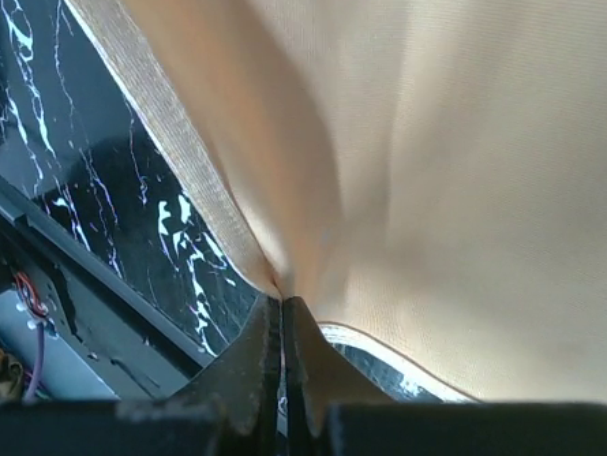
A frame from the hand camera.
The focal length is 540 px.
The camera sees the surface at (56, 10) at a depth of 0.219 metres.
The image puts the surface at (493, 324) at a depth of 0.142 metres.
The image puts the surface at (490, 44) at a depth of 0.107 metres.
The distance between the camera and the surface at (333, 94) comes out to 0.143 metres.
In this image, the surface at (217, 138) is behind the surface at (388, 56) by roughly 0.023 metres.
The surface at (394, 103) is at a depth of 0.131 metres.
